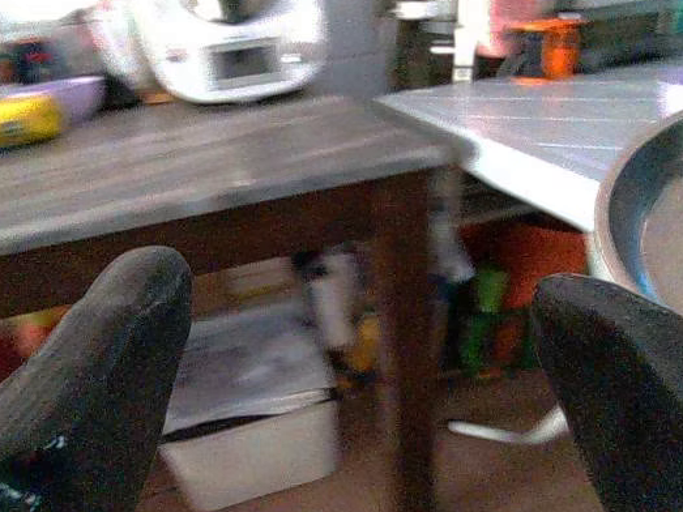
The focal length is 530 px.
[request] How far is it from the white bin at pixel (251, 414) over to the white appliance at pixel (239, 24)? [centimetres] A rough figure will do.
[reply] 63
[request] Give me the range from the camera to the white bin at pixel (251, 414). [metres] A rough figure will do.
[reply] 0.88
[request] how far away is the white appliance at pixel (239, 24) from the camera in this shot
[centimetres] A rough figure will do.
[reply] 82
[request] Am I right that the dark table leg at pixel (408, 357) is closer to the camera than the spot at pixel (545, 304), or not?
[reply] no
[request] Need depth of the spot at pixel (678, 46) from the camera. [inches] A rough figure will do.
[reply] 33
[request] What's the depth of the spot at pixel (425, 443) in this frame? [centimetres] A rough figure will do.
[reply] 76
